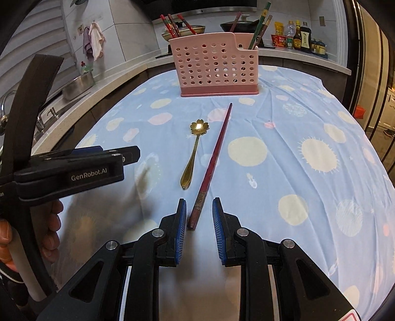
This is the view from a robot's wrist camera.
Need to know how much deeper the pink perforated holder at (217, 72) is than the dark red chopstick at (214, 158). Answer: 0.093 m
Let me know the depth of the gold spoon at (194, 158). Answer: 0.194 m
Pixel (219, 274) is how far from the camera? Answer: 0.102 m
